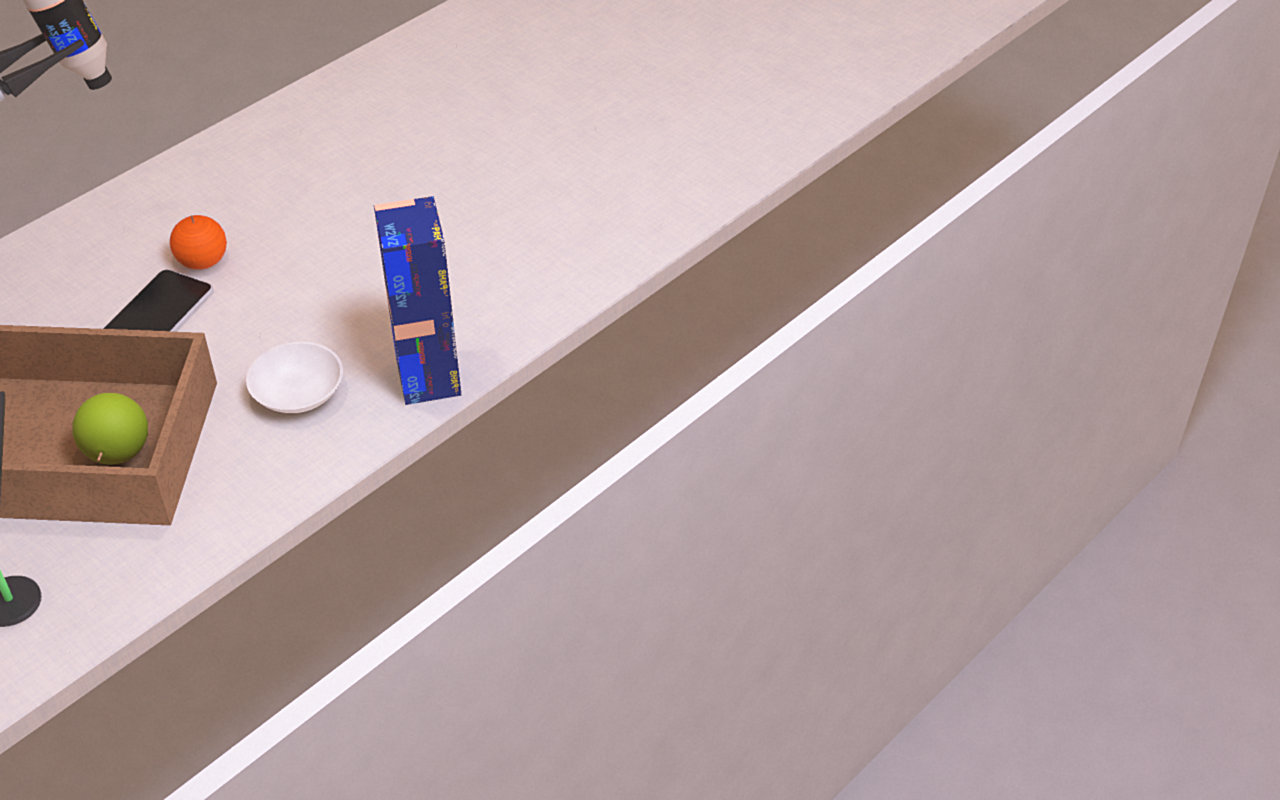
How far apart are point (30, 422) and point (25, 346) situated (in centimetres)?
8.1

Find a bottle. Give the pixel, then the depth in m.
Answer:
[69,29], 1.924 m

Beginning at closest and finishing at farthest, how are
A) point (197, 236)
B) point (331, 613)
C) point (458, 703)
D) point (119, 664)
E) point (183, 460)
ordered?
point (458, 703) < point (119, 664) < point (183, 460) < point (197, 236) < point (331, 613)

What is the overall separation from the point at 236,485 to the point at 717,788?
2.149ft

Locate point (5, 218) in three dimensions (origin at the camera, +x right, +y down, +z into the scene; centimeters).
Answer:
(-118.7, -34.0, 316.0)

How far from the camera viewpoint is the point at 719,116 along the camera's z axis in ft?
7.066

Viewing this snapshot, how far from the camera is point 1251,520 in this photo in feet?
8.681

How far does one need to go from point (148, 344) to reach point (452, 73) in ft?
2.099

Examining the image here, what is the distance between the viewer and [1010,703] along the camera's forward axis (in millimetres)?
2411

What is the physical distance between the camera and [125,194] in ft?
6.713

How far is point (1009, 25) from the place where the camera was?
229.6cm

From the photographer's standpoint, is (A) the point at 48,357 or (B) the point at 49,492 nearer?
(B) the point at 49,492

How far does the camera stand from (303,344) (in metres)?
1.825

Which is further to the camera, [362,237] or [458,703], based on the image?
[362,237]

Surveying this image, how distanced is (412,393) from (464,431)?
3.264 ft

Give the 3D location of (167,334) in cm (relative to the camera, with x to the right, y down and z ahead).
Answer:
(-49.4, -6.9, 176.7)

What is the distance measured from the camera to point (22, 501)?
5.479ft

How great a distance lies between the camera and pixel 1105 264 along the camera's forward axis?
200.8 cm
